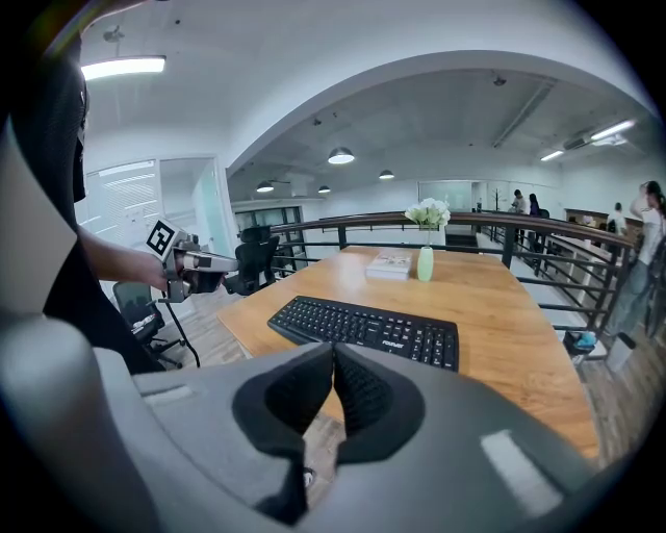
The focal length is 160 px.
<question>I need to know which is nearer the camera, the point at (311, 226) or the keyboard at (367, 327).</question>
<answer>That's the keyboard at (367, 327).</answer>
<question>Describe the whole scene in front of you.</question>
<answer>You are facing a wooden desk that holds a black keyboard, a white book-like object and a vase of white flowers, with your gripper's black jaws in the foreground. On the left, someone's arm holds a device with a black-and-white square marker, near some dark office chairs. Behind the desk, a dark railing overlooks a large white room with ceiling lights and a few people in the background.</answer>
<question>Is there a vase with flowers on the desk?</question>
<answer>Yes, a light green vase with white flowers stands on the desk.</answer>
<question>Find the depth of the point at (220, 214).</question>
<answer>Looks like 2.26 m.</answer>
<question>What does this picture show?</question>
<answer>It shows a wooden desk with a few items on it beside a dark railing in a bright indoor space, seen from above a gripper's black jaws.</answer>
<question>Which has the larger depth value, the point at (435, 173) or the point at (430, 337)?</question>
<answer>It would be the point at (435, 173).</answer>
